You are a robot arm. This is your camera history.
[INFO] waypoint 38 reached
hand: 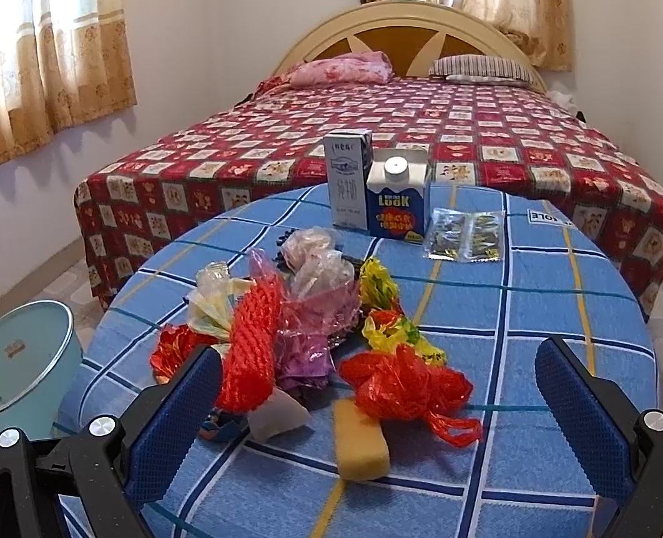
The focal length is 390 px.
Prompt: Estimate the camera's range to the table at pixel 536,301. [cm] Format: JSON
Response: {"estimate_cm": 34.2}

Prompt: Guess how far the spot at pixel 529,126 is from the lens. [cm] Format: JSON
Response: {"estimate_cm": 100.8}

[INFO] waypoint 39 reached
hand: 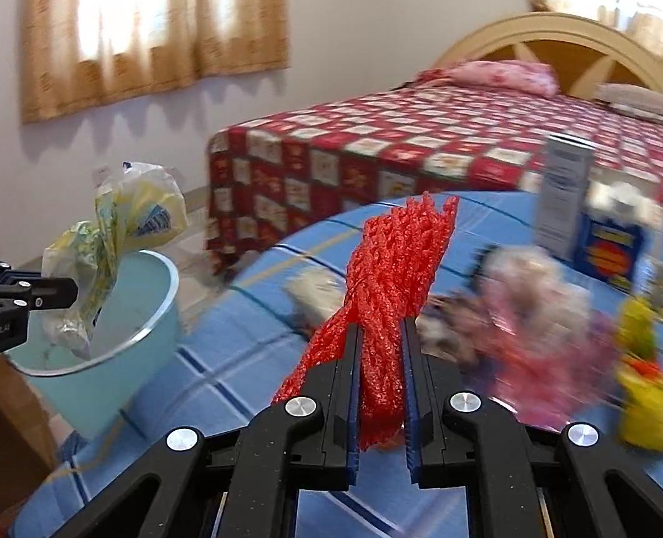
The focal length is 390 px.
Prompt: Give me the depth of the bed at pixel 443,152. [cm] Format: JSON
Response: {"estimate_cm": 75.1}

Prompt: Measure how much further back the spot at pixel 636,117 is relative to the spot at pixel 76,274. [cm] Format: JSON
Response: {"estimate_cm": 126.3}

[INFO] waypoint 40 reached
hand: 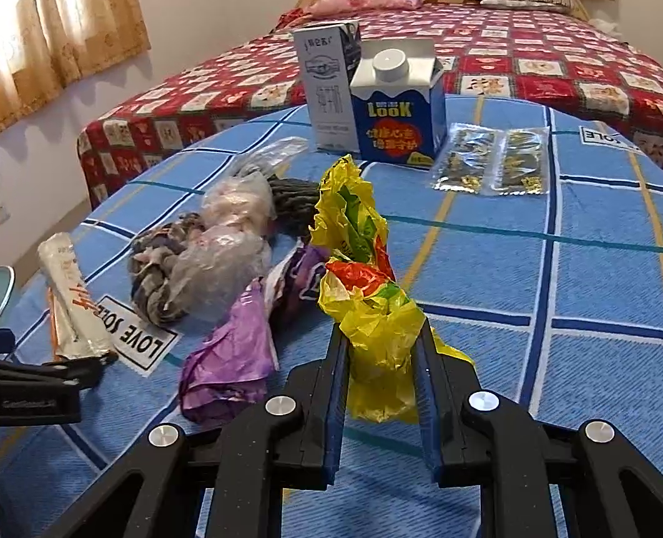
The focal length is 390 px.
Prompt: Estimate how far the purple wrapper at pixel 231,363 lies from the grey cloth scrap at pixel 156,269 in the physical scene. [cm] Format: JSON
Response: {"estimate_cm": 10.4}

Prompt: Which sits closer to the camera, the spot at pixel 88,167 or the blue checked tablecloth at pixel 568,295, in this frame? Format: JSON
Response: {"estimate": "blue checked tablecloth at pixel 568,295"}

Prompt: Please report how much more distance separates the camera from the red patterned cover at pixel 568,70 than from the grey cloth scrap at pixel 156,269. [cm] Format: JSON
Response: {"estimate_cm": 26.4}

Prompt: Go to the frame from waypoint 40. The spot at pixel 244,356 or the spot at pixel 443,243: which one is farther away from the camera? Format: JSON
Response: {"estimate": "spot at pixel 443,243"}

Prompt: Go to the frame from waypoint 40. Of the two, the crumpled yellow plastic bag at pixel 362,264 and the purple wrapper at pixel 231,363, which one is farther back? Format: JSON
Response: {"estimate": "purple wrapper"}

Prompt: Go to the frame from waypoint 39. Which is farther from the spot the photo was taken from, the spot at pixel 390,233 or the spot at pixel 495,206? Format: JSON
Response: {"estimate": "spot at pixel 495,206"}

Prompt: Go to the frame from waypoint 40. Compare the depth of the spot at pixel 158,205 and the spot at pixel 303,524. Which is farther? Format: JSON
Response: {"estimate": "spot at pixel 158,205"}

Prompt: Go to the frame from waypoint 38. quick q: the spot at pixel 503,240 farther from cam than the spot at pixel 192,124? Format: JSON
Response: {"estimate": false}

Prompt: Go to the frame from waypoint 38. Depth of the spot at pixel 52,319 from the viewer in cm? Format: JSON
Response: {"estimate_cm": 45.7}

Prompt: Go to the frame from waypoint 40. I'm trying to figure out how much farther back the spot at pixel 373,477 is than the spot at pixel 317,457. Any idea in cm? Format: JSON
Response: {"estimate_cm": 7.2}

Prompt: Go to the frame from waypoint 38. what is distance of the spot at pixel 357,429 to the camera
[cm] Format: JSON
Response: {"estimate_cm": 22.0}

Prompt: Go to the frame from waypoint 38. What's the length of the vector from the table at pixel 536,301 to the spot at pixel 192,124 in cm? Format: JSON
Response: {"estimate_cm": 290.6}

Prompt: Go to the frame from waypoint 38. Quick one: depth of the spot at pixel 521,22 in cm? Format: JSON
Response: {"estimate_cm": 194.3}

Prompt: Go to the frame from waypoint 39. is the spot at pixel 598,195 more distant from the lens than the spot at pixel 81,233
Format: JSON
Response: {"estimate": true}

